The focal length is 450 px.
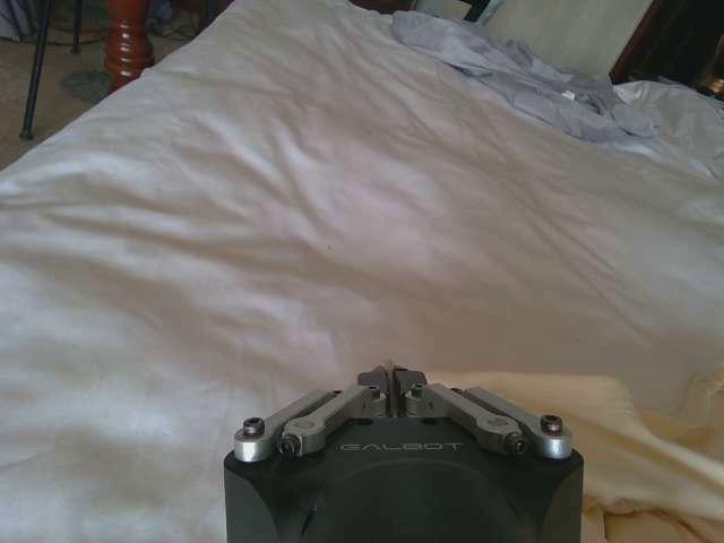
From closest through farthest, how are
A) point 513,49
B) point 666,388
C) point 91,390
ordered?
point 91,390 < point 666,388 < point 513,49

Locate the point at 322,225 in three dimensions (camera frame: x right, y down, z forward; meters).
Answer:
(-0.037, -0.046, 0.397)

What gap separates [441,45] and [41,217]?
0.903 metres

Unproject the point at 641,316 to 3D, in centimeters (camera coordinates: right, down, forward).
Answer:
(27.4, 3.8, 43.8)

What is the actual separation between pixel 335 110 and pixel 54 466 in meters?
0.492

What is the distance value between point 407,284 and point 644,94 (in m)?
1.411

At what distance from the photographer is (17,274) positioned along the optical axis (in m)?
0.246

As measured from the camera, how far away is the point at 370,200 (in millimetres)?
430

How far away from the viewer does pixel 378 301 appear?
1.092 feet

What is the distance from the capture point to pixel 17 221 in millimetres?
280

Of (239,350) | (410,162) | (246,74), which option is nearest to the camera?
(239,350)

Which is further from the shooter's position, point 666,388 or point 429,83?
point 429,83

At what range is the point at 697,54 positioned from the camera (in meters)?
2.785

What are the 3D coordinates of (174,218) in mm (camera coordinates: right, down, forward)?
(-140, -43, 328)

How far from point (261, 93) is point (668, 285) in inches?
20.22

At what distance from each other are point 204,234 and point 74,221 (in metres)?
0.082

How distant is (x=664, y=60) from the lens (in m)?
2.920

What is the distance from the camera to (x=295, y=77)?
622 mm

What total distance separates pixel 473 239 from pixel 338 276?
15.3 centimetres

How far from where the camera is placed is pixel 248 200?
1.238 ft

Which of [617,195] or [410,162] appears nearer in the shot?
[410,162]

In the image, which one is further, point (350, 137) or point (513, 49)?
point (513, 49)

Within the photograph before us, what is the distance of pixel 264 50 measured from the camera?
2.206ft
